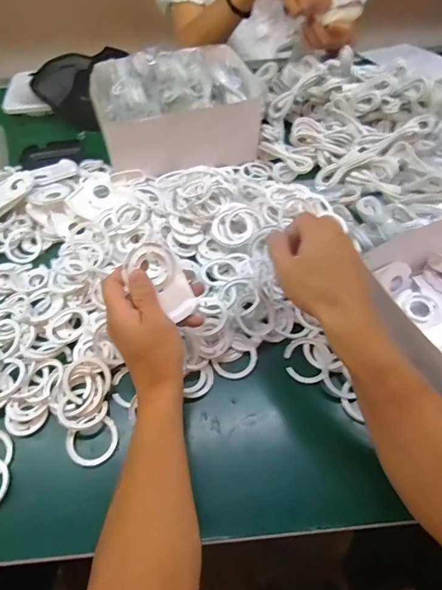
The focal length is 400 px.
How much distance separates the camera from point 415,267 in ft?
1.740

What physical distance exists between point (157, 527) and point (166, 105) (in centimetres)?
56.0

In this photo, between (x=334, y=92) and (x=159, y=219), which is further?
(x=334, y=92)

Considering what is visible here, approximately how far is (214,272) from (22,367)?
0.830ft

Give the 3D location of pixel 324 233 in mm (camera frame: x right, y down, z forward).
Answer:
(93, -56, 367)

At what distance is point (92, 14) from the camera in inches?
55.98

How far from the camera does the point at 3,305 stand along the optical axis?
489 millimetres

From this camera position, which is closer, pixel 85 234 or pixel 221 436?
pixel 221 436

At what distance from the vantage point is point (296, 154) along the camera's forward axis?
2.086 ft

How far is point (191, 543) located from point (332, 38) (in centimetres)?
76.3

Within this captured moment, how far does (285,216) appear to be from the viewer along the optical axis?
0.538 m

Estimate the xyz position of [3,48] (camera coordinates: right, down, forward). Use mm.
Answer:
(-817, -927, 1446)

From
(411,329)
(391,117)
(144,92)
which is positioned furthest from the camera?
(391,117)

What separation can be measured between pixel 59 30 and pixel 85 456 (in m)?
1.613

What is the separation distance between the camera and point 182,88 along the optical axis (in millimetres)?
620

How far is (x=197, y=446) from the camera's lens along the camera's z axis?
1.386 ft

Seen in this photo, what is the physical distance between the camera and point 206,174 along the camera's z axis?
559 millimetres

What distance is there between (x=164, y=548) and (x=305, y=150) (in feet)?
1.859

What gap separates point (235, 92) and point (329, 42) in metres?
0.196

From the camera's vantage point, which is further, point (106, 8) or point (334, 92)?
point (106, 8)

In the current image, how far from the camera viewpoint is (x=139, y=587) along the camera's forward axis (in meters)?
0.293

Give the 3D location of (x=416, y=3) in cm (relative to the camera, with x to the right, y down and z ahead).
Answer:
(75.4, -112.6, 157.6)

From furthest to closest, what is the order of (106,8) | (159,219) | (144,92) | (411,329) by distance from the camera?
(106,8) > (144,92) > (159,219) > (411,329)
